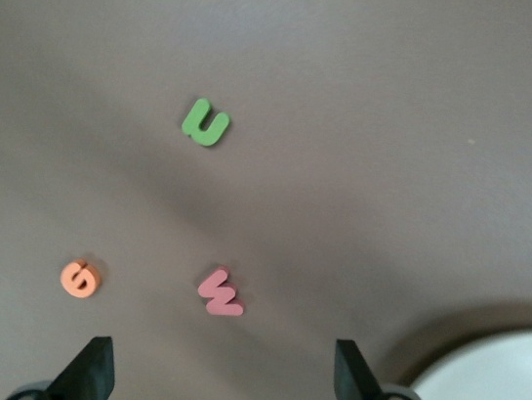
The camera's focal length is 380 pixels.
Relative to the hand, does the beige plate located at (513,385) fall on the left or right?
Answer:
Right.
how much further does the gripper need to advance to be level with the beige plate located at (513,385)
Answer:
About 3.4 inches.
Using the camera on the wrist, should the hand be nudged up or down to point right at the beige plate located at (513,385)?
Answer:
Down.
